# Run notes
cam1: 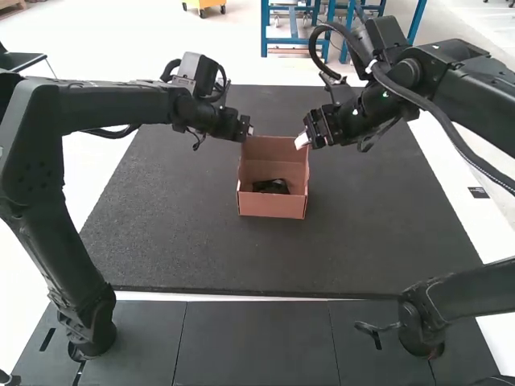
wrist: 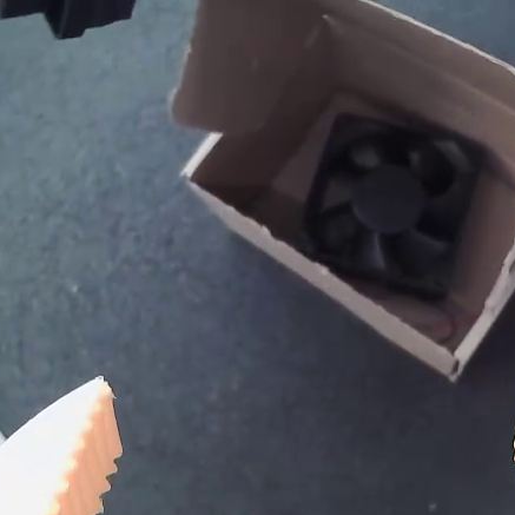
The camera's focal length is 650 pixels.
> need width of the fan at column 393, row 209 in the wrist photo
91 millimetres, roughly.
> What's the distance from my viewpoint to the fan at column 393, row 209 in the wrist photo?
Depth: 367 millimetres.
